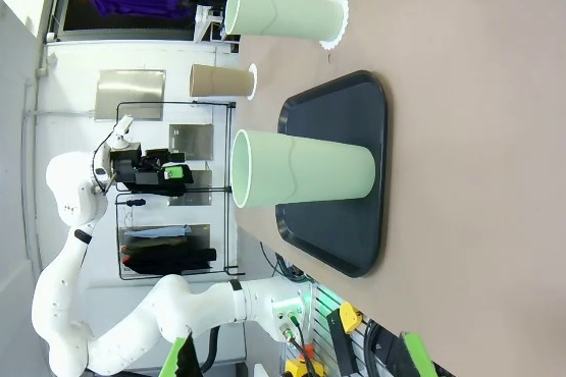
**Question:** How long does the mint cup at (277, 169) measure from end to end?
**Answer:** Roughly 6.8 inches at its longest.

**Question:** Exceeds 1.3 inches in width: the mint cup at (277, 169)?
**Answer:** yes

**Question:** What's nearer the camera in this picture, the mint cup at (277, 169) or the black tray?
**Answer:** Should be the mint cup.

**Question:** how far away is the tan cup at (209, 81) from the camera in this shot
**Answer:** The tan cup at (209, 81) sits about 32.7 inches away.

